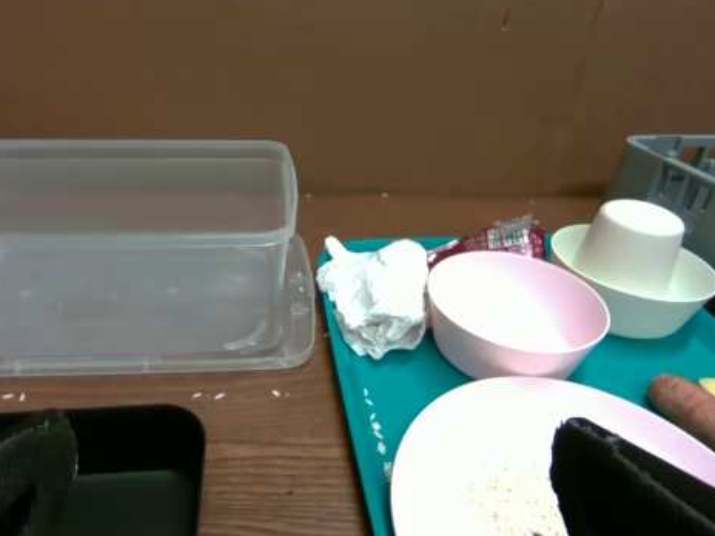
Question: Robot, how far forward along the gripper's axis is the large white plate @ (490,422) from your fingertips? Roughly is fine. Say it as you would aloud.
Answer: fifteen centimetres

Question: Compute the lateral displacement of the teal tray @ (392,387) from the center of the fingertips. Roughly is fine. Say it as you would aloud.
Answer: five centimetres to the right

Question: lateral offset of the brown stick from the gripper fingers? Roughly is fine. Say it as you would aloud.
Answer: twenty-two centimetres to the right

Question: Does the large white plate lie on the left-hand or right-hand side of the gripper?
Answer: right

